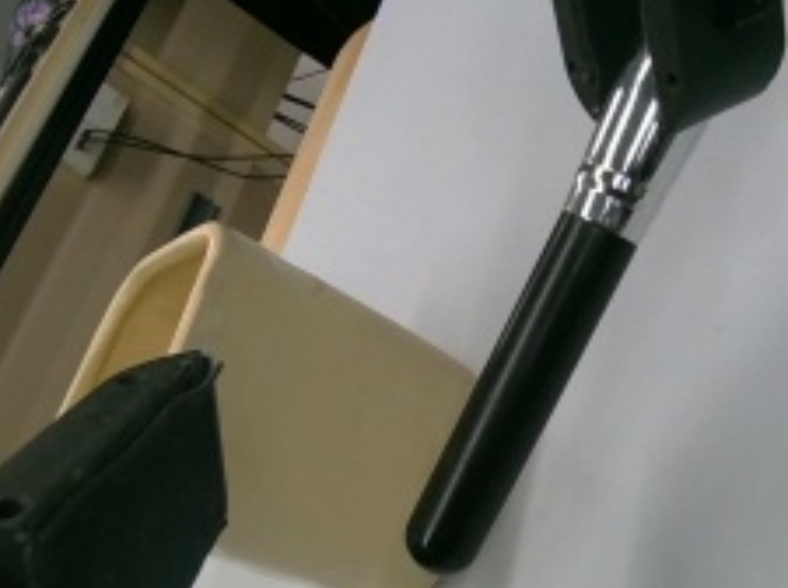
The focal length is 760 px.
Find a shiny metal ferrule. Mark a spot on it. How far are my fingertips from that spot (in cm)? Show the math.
Where the fingertips would meet: at (532, 388), depth ~ 11.4 cm
Shiny metal ferrule: at (639, 152), depth ~ 14.0 cm
Ahead = object depth - fingertip depth = 14.0 - 11.4 = 2.6 cm
Right of the fingertips ~ 2.2 cm
Down from the fingertips ~ -4.2 cm
Distance = sqrt(ahead**2 + right**2 + down**2) = sqrt(2.6**2 + 2.2**2 + (-4.2)**2) = 5.4 cm
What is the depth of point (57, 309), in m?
1.323
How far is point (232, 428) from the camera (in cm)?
18.8
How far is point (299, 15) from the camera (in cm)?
133.2
